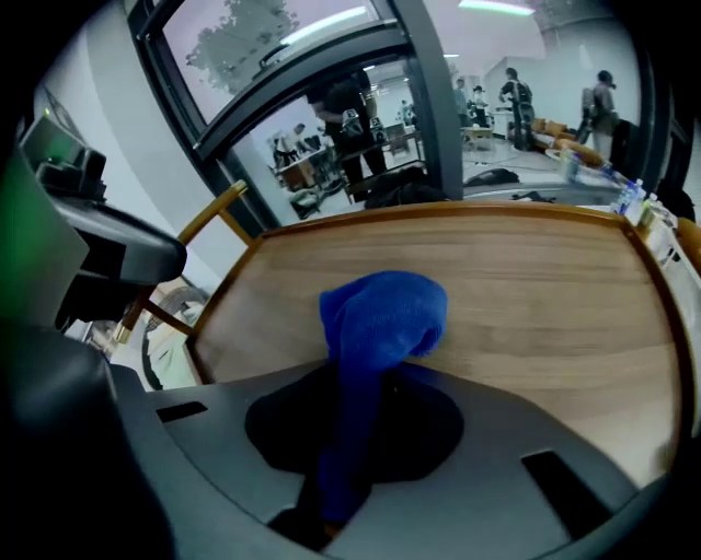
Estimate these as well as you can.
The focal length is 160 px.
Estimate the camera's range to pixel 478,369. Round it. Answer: about 8 cm
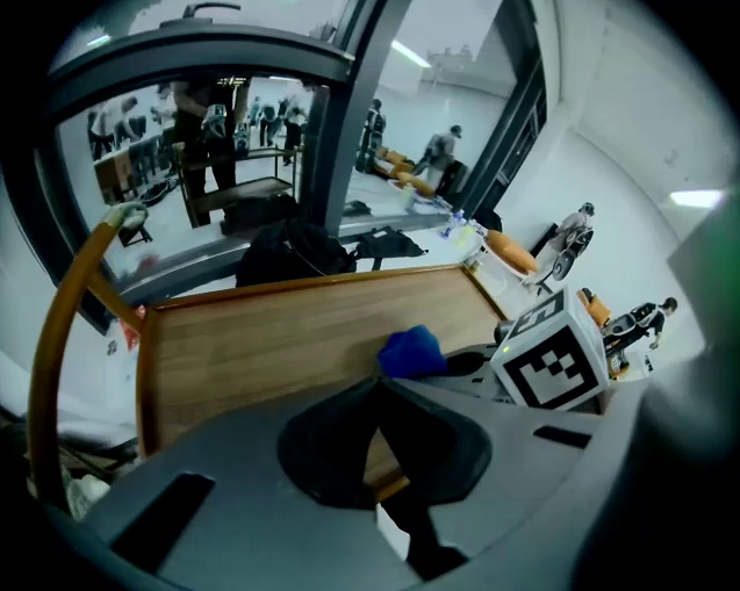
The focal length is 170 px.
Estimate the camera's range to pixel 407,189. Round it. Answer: about 133 cm
